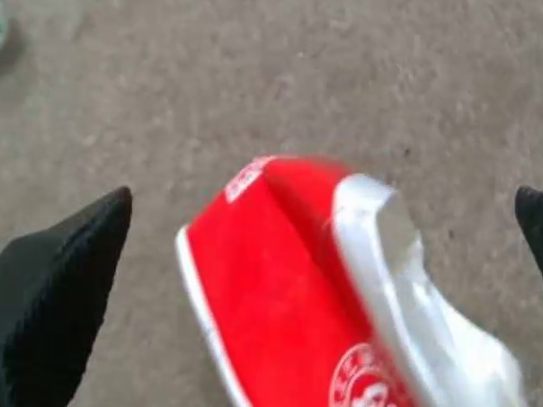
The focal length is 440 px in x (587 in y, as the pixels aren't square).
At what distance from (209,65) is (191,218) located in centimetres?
6.9

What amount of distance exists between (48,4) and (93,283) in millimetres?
237

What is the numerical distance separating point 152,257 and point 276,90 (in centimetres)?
9.7

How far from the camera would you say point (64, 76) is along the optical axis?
10.62 inches

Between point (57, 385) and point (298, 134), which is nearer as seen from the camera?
point (57, 385)

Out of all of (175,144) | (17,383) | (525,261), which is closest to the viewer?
(17,383)

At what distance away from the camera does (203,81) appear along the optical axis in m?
0.25

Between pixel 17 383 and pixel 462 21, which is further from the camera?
pixel 462 21

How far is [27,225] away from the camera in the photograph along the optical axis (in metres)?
0.25

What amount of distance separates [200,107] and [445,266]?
14.7cm

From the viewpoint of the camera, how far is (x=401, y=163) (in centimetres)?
22.6

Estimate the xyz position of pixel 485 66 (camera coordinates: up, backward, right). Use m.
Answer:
(0.056, -0.229, 0.115)

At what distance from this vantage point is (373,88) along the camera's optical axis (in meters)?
0.24

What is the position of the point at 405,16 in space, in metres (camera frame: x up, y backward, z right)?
(0.079, -0.242, 0.076)

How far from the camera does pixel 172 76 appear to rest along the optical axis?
0.845ft

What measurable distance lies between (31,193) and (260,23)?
15.3 cm

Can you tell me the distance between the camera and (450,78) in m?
0.23

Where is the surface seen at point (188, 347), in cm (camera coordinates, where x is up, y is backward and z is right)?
(-5.5, -22.7, -4.2)

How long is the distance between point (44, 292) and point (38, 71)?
0.754 feet

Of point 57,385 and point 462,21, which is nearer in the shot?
point 57,385

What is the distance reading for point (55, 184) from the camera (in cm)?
25.6

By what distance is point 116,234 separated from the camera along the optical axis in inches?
4.34

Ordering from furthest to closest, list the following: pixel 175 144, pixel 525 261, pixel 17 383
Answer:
pixel 175 144 > pixel 525 261 > pixel 17 383
